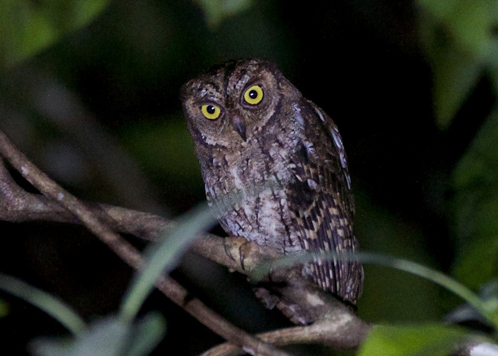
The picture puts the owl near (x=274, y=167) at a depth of 550 millimetres.
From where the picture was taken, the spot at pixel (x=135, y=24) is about 555 millimetres away.
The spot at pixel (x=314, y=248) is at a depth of 551 millimetres.
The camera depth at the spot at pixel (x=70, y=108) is 566 millimetres.
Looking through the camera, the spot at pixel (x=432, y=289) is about 514 millimetres away.
